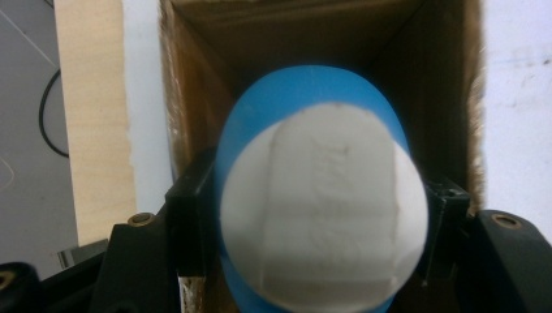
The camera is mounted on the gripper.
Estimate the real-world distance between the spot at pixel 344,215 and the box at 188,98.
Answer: 0.075 m
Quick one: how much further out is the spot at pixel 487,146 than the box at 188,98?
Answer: 0.129 m
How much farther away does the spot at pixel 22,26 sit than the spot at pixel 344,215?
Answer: 0.992 m
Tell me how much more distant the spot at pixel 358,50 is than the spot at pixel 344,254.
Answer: 0.091 m
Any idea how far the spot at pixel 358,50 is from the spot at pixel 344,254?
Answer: 0.125 m
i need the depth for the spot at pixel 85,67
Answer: 0.296 m
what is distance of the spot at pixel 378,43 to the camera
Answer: 0.146 m
